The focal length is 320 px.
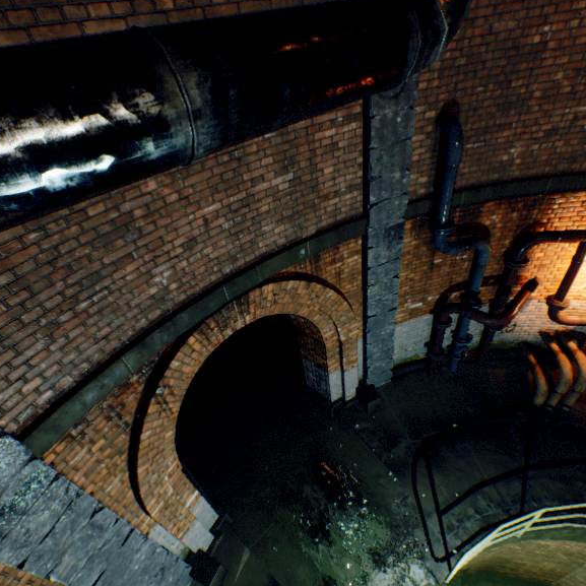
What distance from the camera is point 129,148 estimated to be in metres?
1.47

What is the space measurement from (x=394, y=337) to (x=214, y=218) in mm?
4718

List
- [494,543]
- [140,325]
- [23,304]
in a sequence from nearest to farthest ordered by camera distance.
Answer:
1. [23,304]
2. [140,325]
3. [494,543]

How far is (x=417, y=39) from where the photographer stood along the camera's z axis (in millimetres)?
2459

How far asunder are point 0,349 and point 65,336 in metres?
0.46

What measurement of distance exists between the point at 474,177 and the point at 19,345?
619cm

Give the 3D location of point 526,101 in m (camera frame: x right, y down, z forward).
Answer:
(3.30, -2.71, 4.59)

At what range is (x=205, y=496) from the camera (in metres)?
6.16

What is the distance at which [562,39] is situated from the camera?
416 cm

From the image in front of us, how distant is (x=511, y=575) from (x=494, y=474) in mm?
5285

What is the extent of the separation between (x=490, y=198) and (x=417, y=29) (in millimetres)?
3753

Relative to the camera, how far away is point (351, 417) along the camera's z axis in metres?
7.44

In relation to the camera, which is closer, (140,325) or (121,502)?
(140,325)

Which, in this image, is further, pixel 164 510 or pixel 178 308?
pixel 164 510

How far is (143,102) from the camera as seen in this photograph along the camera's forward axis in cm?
143

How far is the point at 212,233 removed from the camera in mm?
3843

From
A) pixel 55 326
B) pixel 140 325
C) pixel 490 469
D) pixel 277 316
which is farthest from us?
pixel 277 316

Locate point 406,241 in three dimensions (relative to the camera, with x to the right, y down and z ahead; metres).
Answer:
(1.99, -0.91, 5.69)

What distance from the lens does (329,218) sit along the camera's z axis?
482 centimetres

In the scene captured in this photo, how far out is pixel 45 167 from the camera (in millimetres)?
1290

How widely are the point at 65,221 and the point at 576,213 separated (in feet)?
24.4

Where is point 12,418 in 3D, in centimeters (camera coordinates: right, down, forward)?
(-238, 107, 276)

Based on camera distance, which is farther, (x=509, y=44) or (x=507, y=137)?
(x=507, y=137)
